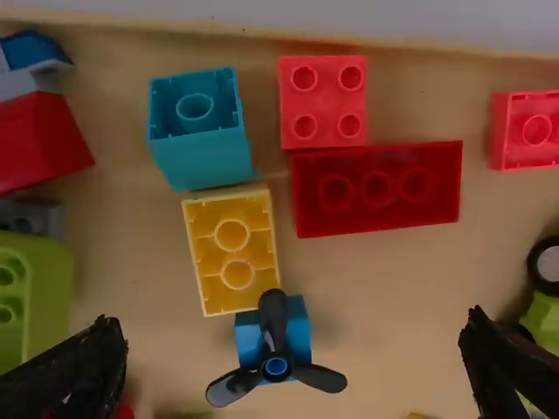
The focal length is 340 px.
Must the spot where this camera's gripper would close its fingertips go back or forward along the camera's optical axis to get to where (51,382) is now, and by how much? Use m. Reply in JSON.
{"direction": "back", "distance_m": 0.029}

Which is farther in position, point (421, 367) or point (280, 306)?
point (421, 367)

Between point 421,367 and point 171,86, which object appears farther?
point 421,367

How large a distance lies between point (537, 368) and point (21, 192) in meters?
0.180

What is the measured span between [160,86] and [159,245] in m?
0.068

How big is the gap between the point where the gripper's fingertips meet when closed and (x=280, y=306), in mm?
46

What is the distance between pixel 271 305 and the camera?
13.9cm

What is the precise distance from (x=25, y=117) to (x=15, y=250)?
0.147 feet

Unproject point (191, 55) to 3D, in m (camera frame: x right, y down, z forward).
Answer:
(-0.038, -0.062, 0.134)

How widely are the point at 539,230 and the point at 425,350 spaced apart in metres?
0.083

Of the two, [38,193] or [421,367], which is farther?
[421,367]

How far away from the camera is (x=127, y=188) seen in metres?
0.145

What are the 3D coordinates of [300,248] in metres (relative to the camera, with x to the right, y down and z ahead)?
(0.006, 0.016, 0.159)

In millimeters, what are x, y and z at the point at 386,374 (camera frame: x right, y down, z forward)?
(53, 87, 182)

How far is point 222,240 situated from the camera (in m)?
0.134

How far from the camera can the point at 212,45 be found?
133 millimetres

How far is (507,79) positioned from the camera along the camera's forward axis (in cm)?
14.6

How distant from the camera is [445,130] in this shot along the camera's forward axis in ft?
0.493

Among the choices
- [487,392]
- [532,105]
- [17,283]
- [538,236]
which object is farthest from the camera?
[538,236]

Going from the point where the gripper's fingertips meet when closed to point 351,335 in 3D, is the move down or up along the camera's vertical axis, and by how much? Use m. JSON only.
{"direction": "down", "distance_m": 0.028}

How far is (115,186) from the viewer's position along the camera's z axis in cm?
14.4

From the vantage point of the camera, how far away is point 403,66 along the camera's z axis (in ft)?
0.464

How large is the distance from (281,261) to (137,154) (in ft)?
0.256

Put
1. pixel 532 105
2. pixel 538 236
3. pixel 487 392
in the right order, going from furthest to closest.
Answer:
1. pixel 538 236
2. pixel 532 105
3. pixel 487 392

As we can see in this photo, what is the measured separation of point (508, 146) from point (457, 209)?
0.037 meters

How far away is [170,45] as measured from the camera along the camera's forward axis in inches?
5.19

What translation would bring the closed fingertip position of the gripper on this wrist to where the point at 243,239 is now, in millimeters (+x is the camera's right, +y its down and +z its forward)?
(-18, -24, 40)
